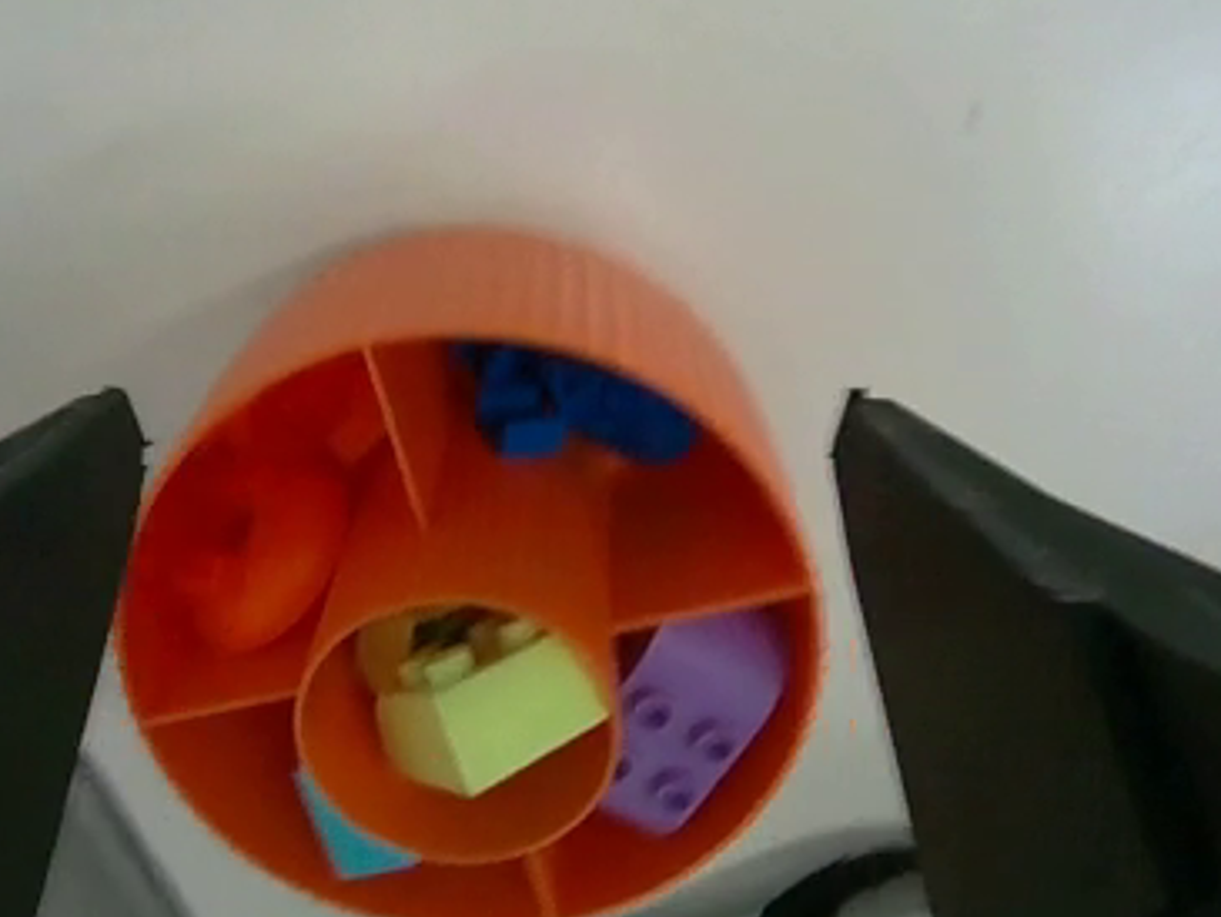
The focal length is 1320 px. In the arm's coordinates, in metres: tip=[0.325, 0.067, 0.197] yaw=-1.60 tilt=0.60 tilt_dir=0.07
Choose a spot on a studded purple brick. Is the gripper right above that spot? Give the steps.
Studded purple brick: at (697, 701)
Spot straight below the gripper: (560, 138)
Gap right in the picture ≈ 0.032 m
Gap up in the picture ≈ -0.104 m
Picture right, in the arm's axes = (cos(yaw), sin(yaw)) = (cos(-1.60), sin(-1.60)) = (-0.029, -1.000)
Picture up, in the arm's axes = (-sin(yaw), cos(yaw)) = (1.000, -0.029)
Move = gap right * picture right + gap up * picture up = 0.032 * (-0.029, -1.000) + (-0.104) * (1.000, -0.029) = (-0.105, -0.029) m
Goal = tip + move = (0.325, 0.067) + (-0.105, -0.029) = (0.220, 0.038) m
Length of the move = sqrt((-0.105)^2 + (-0.029)^2) = 0.109 m
Lined up (within 0.02 m)? 0.109 >= 0.02, so no
